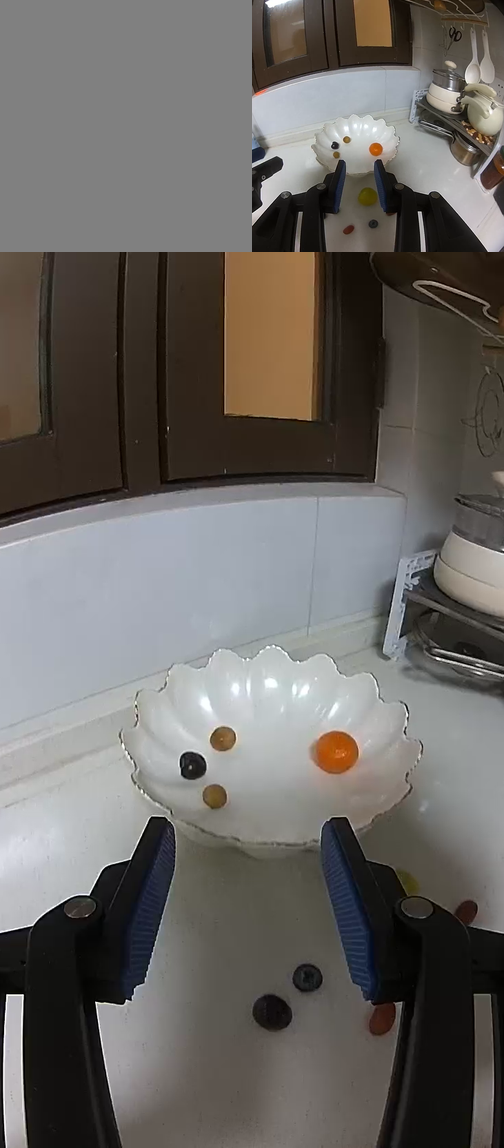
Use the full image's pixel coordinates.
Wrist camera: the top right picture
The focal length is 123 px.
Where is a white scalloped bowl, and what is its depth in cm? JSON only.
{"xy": [358, 125], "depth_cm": 50.4}
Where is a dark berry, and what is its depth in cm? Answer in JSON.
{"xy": [335, 145], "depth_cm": 43.3}
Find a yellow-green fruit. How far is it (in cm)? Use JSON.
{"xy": [367, 196], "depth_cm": 26.1}
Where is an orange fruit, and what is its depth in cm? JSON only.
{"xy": [375, 149], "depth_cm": 39.4}
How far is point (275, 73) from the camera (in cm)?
38.3
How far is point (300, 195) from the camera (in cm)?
7.0
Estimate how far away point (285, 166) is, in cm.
38.5
